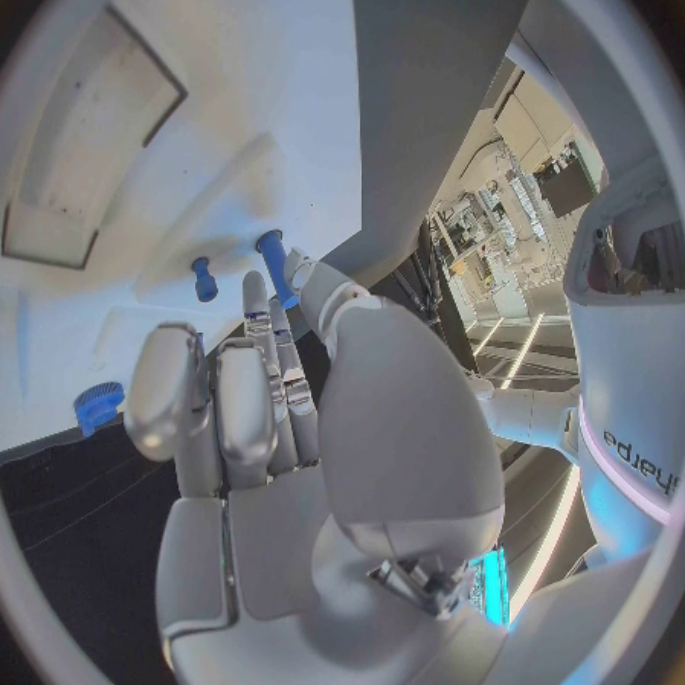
Operator: Tell me the distance between the small upright blue peg at (273, 261) and point (316, 218). [inches] Round it. Leave out the unit.
Robot: 2
Operator: What's the camera's distance to point (517, 395) (inches)? Round it. Leave out the unit.
Robot: 13
Operator: Depth of point (225, 243) from the viewer (inches)? Round it. Leave out the unit.
Robot: 4
Operator: Estimate depth: point (316, 218). [inches] Round it. Leave out the unit.
Robot: 6
